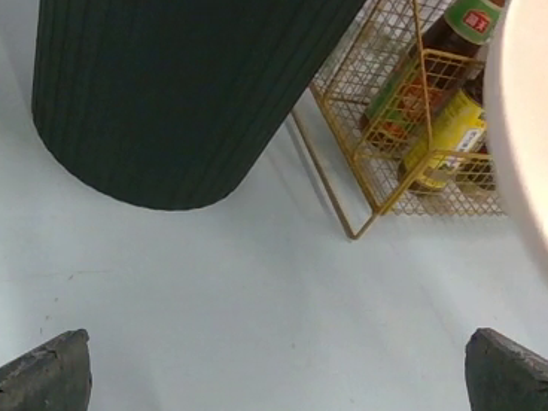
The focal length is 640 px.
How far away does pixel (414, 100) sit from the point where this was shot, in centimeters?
It's about 56.6 centimeters away.
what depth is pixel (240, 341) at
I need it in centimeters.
Approximately 44.6 centimeters.
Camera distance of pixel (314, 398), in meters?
The depth is 0.440 meters.
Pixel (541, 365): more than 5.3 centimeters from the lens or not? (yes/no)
Yes.
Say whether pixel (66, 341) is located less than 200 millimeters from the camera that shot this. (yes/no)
Yes.
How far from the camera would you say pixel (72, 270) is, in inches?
16.8 inches, roughly.
